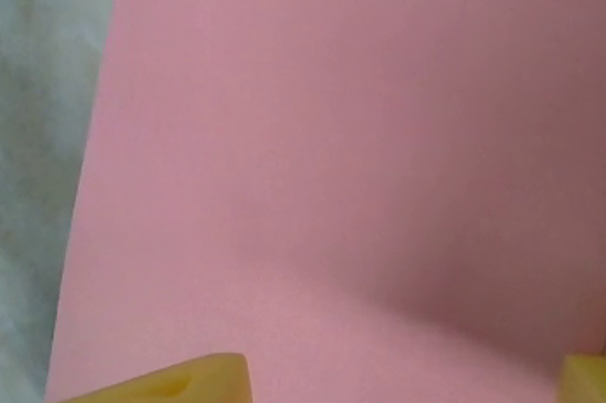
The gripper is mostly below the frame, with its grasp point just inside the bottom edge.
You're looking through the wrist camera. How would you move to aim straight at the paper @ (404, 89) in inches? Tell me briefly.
Roughly 0.0 inches to the left and 1.3 inches up.
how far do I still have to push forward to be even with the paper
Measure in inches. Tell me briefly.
Around 1.0 inches forward.
